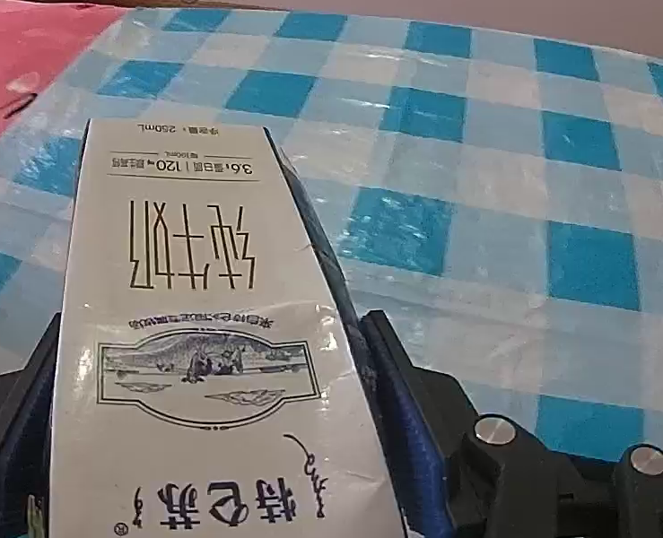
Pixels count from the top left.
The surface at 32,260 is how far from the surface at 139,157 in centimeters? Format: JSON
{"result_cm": 20.2}
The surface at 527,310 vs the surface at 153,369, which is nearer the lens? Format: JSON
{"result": "surface at 153,369"}
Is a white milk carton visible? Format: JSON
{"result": true}
